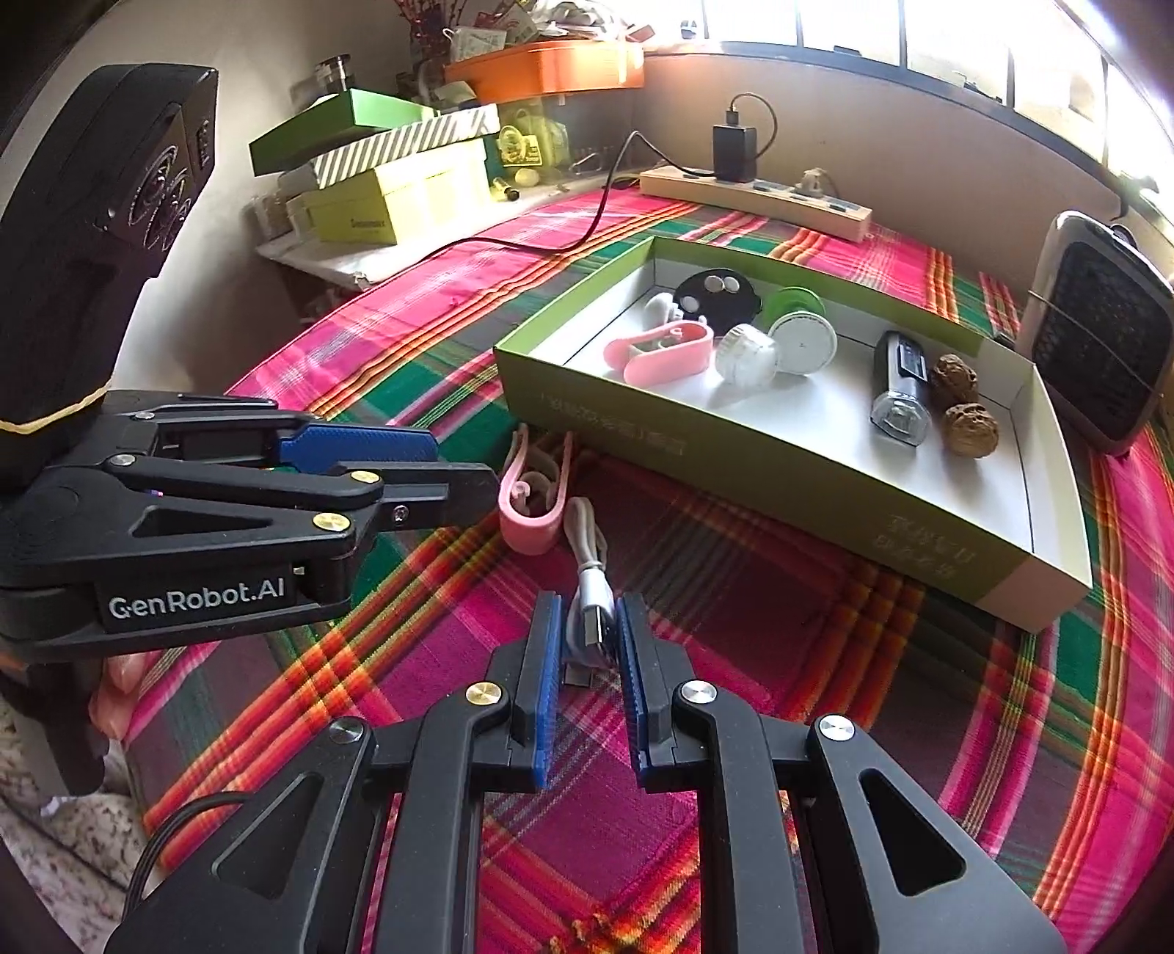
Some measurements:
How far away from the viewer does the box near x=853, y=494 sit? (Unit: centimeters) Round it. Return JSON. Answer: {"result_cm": 12}
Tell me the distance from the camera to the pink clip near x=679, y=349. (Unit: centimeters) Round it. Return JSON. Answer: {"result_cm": 19}
